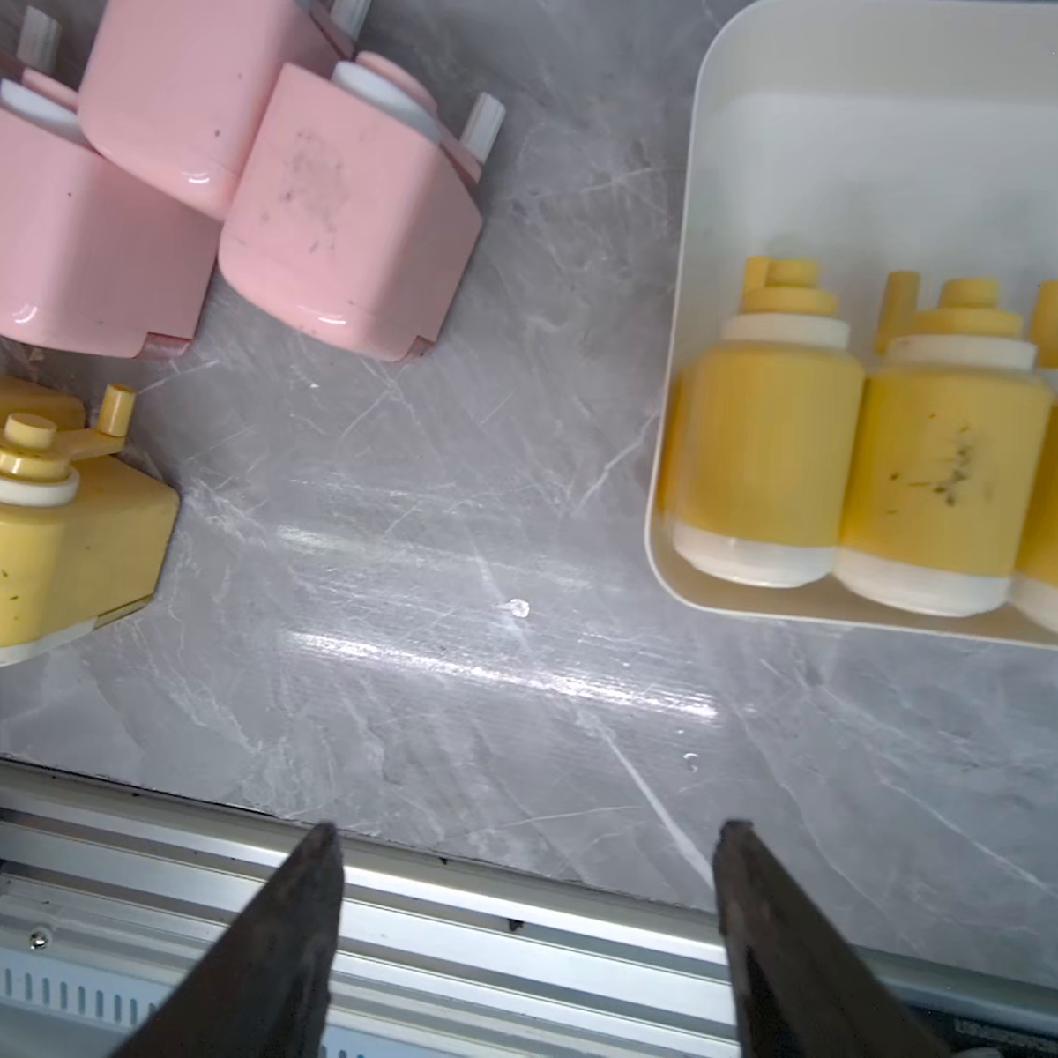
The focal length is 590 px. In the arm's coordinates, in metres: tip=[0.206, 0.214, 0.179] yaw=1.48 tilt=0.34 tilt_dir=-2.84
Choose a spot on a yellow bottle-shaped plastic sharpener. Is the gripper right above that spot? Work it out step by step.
Yellow bottle-shaped plastic sharpener: at (46, 526)
Going straight down, the gripper lands at: (585, 580)
Offset right in the picture ≈ -0.187 m
Offset up in the picture ≈ 0.028 m
Picture right, in the arm's axes = (cos(yaw), sin(yaw)) = (cos(1.48), sin(1.48)) = (0.091, 0.996)
Picture up, in the arm's axes = (-sin(yaw), cos(yaw)) = (-0.996, 0.091)
Move = offset right × picture right + offset up × picture up = -0.187 × (0.091, 0.996) + 0.028 × (-0.996, 0.091) = (-0.045, -0.184) m
Target = tip + move = (0.206, 0.214) + (-0.045, -0.184) = (0.161, 0.030) m
Distance to move = √((-0.045)² + (-0.184)²) = 0.189 m
Lined up (within 0.02 m)? 0.189 ≥ 0.02, so no
